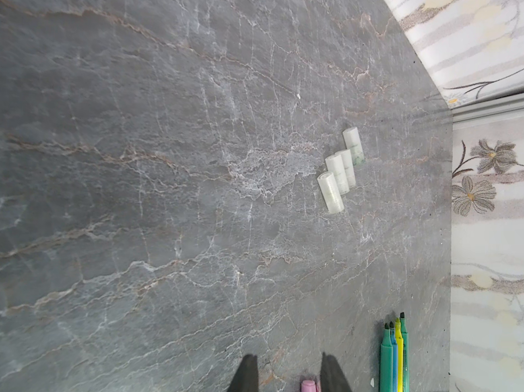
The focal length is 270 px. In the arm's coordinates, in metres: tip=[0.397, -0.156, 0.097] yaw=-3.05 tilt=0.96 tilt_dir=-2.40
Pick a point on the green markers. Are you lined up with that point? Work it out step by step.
Green markers: at (386, 376)
Where the gripper would land if it went straight down: (172, 316)
Offset right in the picture: about 0.273 m
Offset up in the picture: about -0.131 m
Picture right, in the arm's axes = (cos(yaw), sin(yaw)) = (cos(-3.05), sin(-3.05)) = (-0.996, -0.091)
Picture up, in the arm's axes = (-sin(yaw), cos(yaw)) = (0.091, -0.996)
Move = offset right * picture right + offset up * picture up = 0.273 * (-0.996, -0.091) + (-0.131) * (0.091, -0.996) = (-0.284, 0.106) m
Target = tip + move = (0.397, -0.156) + (-0.284, 0.106) = (0.113, -0.050) m
Distance to move = sqrt((-0.284)^2 + 0.106^2) = 0.303 m
Lined up (within 0.02 m)? 0.303 >= 0.02, so no
